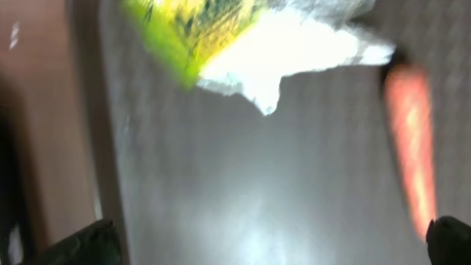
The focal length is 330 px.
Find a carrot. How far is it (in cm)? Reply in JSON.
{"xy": [407, 89], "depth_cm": 21.5}
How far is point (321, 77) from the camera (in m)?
0.23
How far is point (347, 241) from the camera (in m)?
0.26
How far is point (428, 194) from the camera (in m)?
0.24
